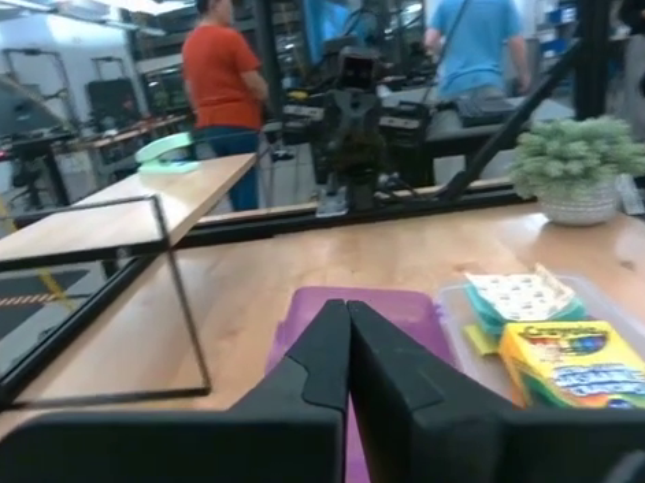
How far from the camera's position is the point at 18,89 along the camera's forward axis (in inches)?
136.78

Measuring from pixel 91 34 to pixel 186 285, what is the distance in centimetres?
425.2

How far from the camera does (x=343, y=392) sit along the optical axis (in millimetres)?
64

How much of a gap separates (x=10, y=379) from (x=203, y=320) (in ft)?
0.63

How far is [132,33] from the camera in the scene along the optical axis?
4.05m

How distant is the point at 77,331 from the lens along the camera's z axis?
1.724 feet

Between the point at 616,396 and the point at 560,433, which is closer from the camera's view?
the point at 560,433

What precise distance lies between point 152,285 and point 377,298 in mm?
359

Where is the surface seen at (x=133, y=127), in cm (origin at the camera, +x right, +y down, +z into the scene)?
(-170.9, -102.6, 394.5)

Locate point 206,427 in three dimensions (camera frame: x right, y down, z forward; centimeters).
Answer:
(-0.9, 1.5, 3.5)

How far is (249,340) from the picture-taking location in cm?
45.5

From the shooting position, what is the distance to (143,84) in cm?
415.0

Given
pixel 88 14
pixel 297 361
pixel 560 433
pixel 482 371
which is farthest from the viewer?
pixel 88 14

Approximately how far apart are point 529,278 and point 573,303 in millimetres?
67

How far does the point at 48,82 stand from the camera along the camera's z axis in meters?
3.78

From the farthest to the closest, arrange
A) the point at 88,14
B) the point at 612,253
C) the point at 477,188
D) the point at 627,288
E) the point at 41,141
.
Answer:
1. the point at 88,14
2. the point at 41,141
3. the point at 477,188
4. the point at 612,253
5. the point at 627,288

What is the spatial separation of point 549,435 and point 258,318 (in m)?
0.48

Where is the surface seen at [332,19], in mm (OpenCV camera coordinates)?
(19, -465, 931)

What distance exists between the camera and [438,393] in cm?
6.3

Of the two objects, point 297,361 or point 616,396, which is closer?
point 297,361

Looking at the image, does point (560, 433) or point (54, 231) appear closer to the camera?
point (560, 433)

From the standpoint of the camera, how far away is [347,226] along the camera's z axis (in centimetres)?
74.3

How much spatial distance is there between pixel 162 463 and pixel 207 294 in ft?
1.83
